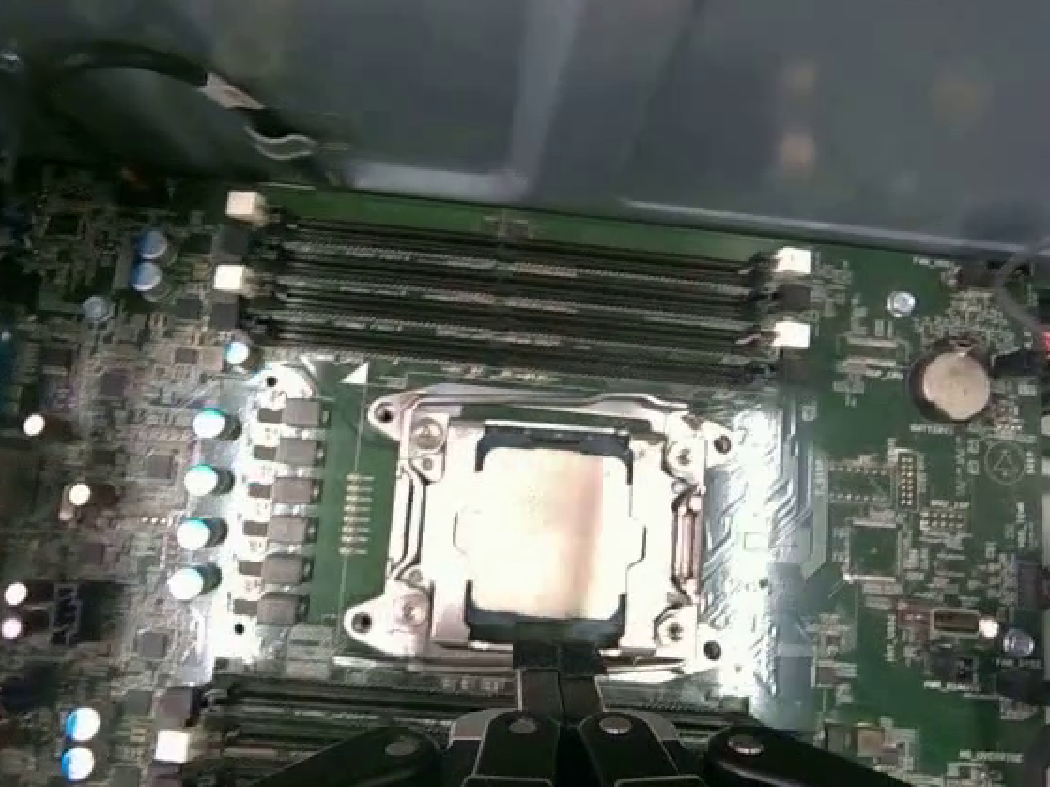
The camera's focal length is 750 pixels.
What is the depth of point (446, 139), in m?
0.189
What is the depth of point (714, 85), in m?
0.153
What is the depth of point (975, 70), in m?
0.140
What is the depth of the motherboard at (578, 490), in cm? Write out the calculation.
Real size ≈ 29.0 cm
Edges: (12, 500), (1037, 483)
Apparent size = √((1037 − 12)² + (500 − 483)²) = 1025 px
Distance = focal length × real size ÷ apparent size = 750 × 29.0 ÷ 1025 = 21.2 cm
